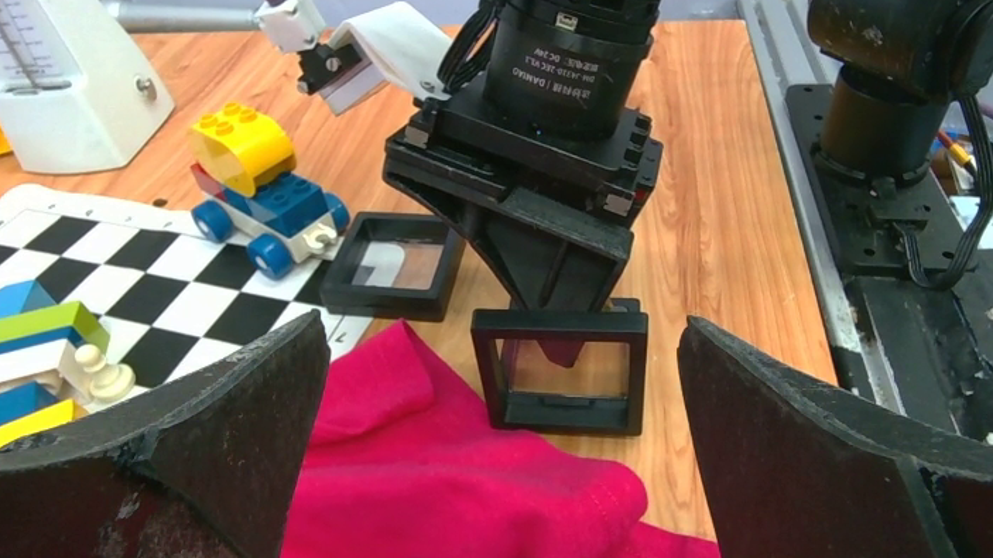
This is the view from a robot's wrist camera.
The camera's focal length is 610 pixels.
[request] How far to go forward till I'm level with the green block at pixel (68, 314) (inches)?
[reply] 3.9
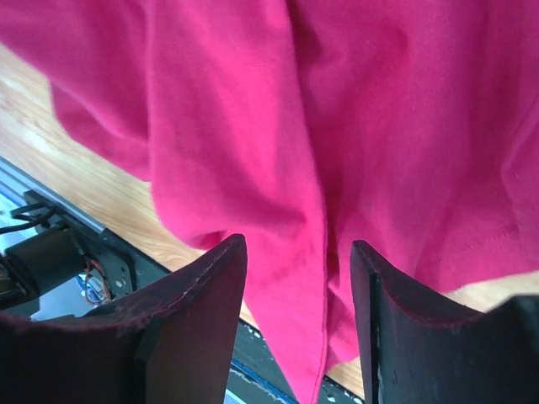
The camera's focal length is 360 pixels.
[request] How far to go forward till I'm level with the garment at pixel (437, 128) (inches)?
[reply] 1.0
